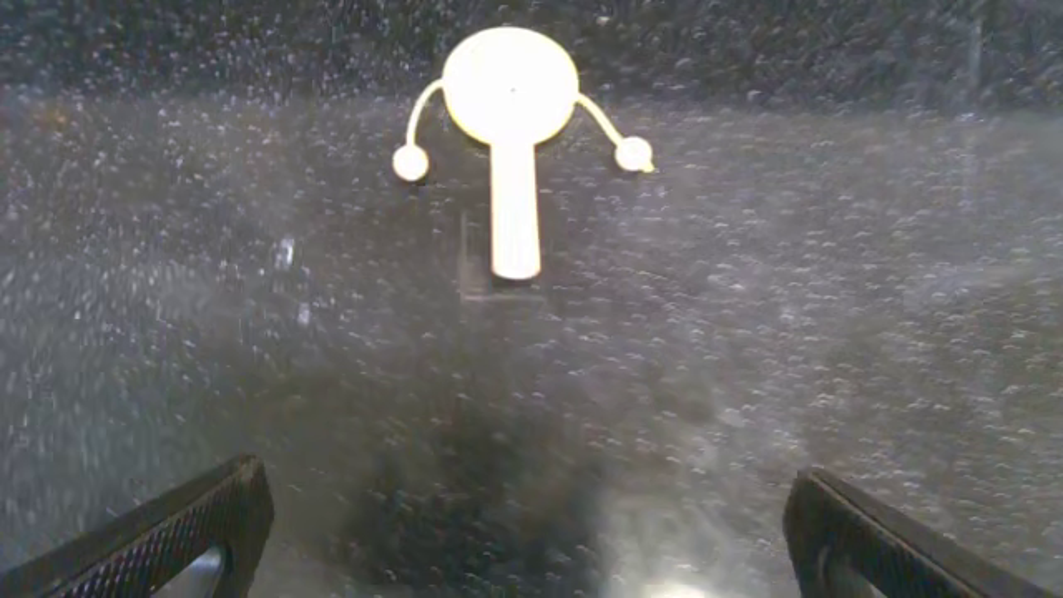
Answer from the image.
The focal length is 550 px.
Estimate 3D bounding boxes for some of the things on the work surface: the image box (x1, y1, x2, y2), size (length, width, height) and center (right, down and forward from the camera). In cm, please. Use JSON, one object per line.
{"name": "white rattle drum", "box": [394, 27, 654, 281], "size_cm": [7.9, 7.7, 1.6], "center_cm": [-0.7, -5.6, 20.1]}

